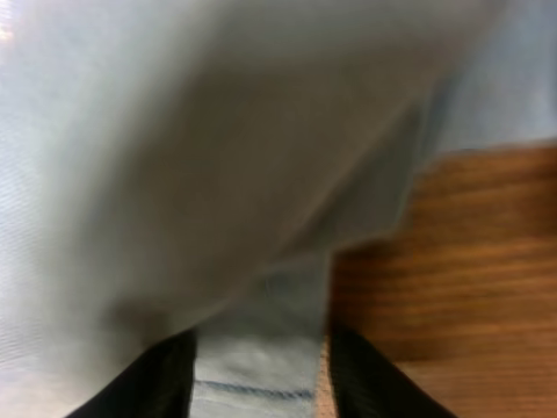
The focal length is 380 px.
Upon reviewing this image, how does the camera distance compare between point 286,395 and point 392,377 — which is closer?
point 392,377

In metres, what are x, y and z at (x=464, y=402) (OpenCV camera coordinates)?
(0.048, 0.050, 0.099)

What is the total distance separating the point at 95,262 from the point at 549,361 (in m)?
0.11

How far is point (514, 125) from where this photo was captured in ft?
0.26

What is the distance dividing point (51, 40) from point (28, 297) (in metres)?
0.06

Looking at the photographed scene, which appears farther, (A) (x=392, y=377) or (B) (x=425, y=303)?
(B) (x=425, y=303)

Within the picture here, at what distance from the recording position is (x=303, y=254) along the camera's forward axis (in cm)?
8.7

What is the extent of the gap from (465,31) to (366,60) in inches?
0.77

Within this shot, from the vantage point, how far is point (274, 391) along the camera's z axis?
0.10 metres

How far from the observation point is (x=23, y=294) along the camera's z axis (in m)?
0.09

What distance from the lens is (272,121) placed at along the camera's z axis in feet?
0.25

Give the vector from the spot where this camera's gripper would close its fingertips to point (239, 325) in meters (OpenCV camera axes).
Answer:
(-0.005, -0.005, 0.000)

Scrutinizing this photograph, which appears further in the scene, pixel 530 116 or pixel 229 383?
pixel 229 383

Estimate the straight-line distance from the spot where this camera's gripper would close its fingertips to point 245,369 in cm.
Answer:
1.0

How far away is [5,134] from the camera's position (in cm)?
8.1

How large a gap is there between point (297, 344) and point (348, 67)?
0.07 metres

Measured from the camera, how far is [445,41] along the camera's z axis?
72mm

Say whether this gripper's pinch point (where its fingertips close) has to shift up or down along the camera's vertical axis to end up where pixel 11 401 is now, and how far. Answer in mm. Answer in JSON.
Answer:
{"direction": "down", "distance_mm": 21}

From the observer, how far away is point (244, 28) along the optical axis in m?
0.07

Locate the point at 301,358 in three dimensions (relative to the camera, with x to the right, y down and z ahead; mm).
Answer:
(6, 38, 97)

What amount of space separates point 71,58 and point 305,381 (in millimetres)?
94

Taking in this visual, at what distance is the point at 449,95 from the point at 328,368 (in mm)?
70

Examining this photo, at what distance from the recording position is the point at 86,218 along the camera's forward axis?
0.278ft

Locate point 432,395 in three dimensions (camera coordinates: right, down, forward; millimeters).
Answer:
(40, 48, 99)

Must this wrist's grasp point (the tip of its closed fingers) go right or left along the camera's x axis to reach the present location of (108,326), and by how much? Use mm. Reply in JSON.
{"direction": "left", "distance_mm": 40}
